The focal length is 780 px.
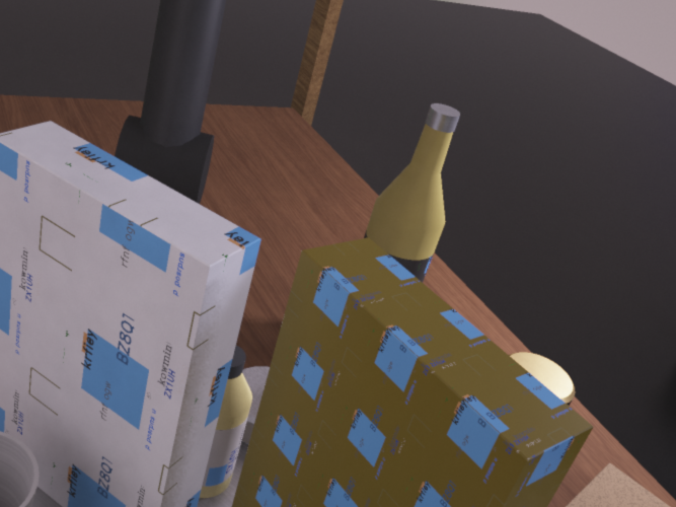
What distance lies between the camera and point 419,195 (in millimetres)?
783

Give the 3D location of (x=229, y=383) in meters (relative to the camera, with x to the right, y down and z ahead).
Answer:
(-0.087, 0.104, 0.624)

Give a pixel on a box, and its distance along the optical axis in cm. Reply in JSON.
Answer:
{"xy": [394, 423], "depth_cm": 45.4}

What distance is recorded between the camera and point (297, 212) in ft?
3.778

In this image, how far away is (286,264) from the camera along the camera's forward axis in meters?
1.024

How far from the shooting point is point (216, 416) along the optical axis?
0.566 metres

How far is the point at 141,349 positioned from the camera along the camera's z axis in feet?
1.668

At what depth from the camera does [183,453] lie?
54.7cm

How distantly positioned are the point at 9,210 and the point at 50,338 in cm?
9.6

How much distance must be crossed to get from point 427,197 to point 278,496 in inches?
13.66

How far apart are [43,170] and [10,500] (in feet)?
0.792

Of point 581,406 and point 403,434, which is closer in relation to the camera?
point 403,434

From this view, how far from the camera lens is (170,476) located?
54.6 cm

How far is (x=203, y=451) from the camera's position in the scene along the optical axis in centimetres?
57.7

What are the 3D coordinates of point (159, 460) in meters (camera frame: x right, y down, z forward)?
(-0.124, 0.144, 0.538)

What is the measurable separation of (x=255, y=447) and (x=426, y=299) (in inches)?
7.39
